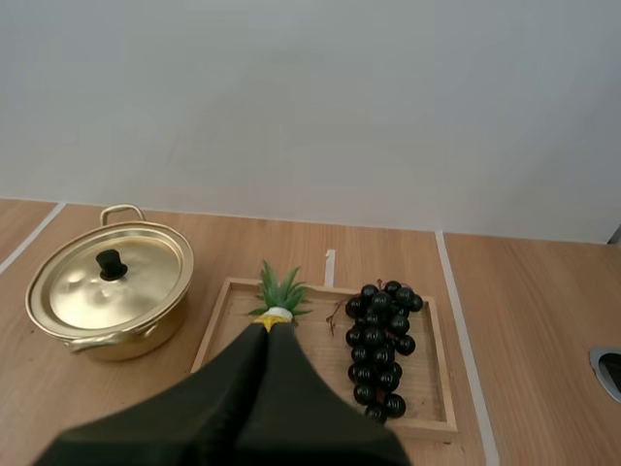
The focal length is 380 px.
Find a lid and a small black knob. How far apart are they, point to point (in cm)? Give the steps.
Lid: at (117, 279), depth ≈ 40.2 cm
Small black knob: at (109, 259), depth ≈ 39.2 cm
Gap in the image plane ≈ 2.2 cm
Depth gap = 40.2 − 39.2 = 1.0 cm
Total distance = √(gap in the image plane² + depth gap²) = √(2.2² + 1.0²) = 2.4 cm
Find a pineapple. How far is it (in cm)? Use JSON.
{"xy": [283, 296], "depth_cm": 41.6}
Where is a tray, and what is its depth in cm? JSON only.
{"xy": [428, 419], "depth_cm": 36.7}
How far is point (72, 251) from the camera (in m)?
0.44
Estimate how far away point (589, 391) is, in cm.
40.0
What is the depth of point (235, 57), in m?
0.44
